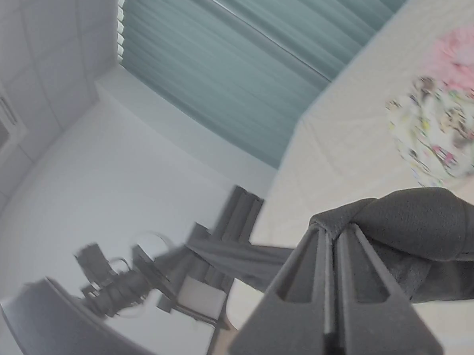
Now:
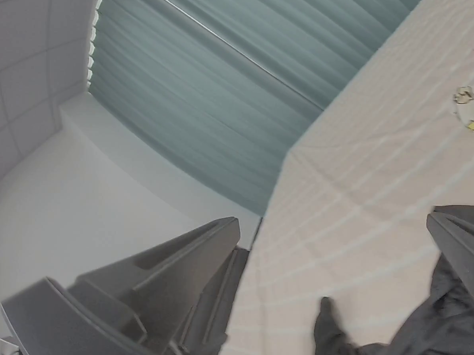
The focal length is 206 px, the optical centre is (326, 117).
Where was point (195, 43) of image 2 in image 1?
[216, 22]
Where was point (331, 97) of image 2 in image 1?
[337, 71]
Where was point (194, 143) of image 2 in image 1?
[220, 108]
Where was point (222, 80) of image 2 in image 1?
[242, 54]
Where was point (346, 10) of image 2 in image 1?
out of view
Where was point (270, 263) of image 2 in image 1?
[277, 204]
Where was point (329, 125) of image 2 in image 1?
[329, 100]
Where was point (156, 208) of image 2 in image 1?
[188, 165]
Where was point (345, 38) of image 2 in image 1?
[351, 18]
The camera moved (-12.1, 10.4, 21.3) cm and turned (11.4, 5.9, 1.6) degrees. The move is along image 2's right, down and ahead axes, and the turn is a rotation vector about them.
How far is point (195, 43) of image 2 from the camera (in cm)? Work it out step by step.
In image 1: (216, 22)
Lens distortion: too large to triangulate
Depth by eye ≈ 144.5 cm
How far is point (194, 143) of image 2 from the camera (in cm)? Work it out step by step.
In image 1: (220, 108)
Lens distortion: too large to triangulate
Depth by eye ≈ 191.3 cm
